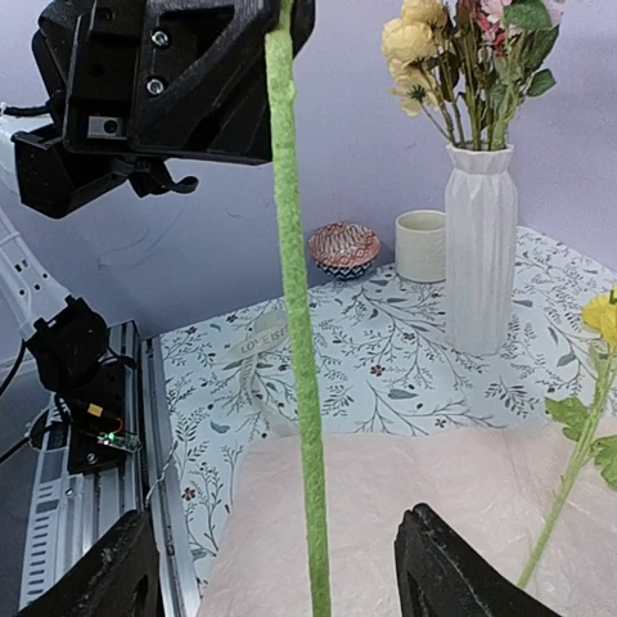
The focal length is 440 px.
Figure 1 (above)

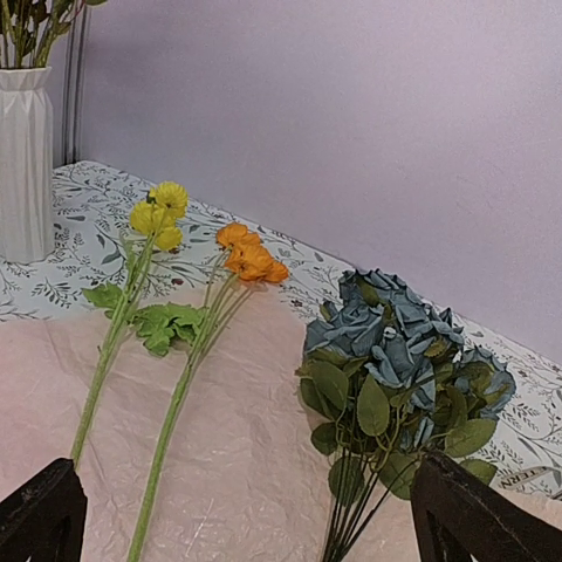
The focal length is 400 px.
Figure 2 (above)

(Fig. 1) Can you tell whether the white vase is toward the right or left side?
right
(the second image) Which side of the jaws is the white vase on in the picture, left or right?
left
